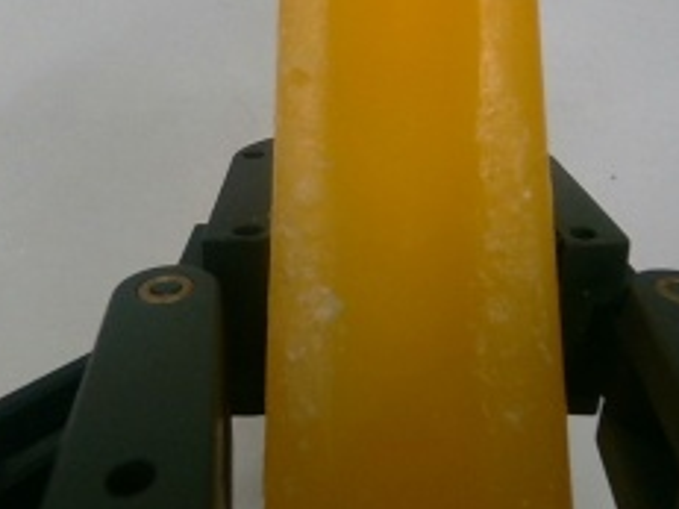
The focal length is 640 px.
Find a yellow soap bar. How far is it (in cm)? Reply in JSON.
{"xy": [418, 451], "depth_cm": 6.7}
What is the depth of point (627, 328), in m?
0.077
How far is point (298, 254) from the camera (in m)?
0.074
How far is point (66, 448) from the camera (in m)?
0.055
